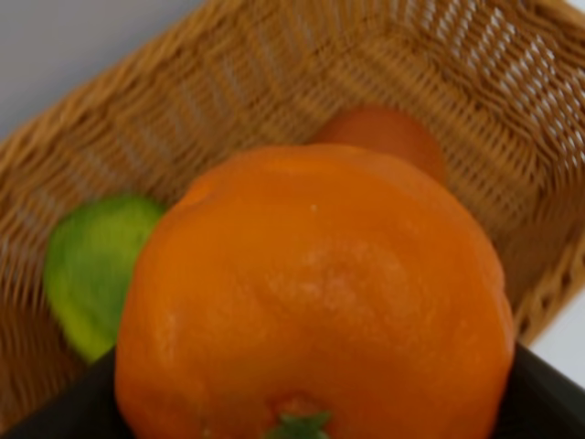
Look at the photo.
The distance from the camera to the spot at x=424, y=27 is 31.6 centimeters.
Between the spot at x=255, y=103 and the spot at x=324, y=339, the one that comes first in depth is the spot at x=324, y=339.
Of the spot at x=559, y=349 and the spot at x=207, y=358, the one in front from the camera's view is the spot at x=207, y=358.
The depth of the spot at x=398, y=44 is 32.5 centimeters.
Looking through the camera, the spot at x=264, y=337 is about 7.6 centimeters away.
